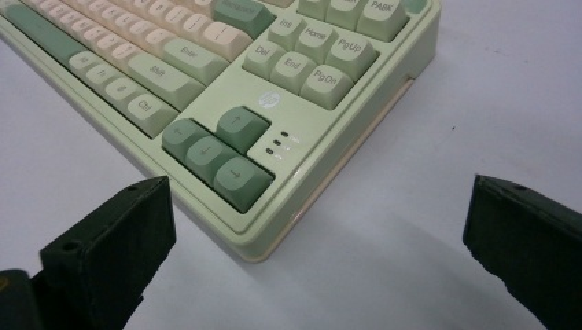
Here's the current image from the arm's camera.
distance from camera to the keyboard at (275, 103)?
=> 136 millimetres.
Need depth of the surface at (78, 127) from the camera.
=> 189 millimetres.
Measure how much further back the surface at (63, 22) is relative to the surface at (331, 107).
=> 77 millimetres.
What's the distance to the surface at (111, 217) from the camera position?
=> 67 millimetres.
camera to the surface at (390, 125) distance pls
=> 149 millimetres.
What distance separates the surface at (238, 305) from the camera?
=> 117 millimetres.
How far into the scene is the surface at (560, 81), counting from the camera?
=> 146 millimetres.
